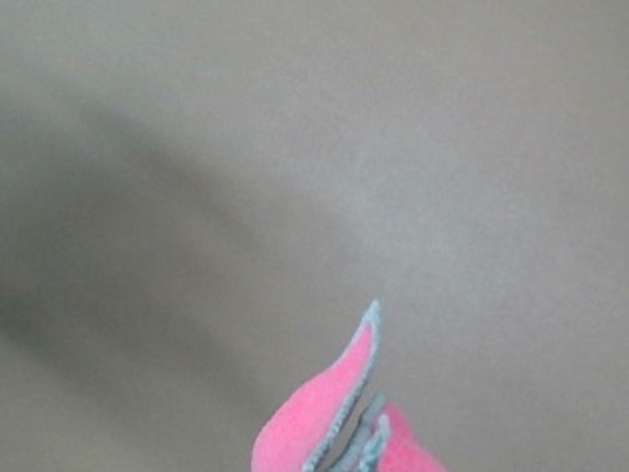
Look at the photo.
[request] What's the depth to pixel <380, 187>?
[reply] 50.8 centimetres.
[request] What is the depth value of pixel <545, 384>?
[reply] 46.4 centimetres.
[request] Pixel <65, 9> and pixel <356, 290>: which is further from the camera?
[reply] Pixel <65, 9>.
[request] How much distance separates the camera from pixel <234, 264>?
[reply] 51.1 centimetres.
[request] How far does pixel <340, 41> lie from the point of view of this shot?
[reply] 53.6 centimetres.
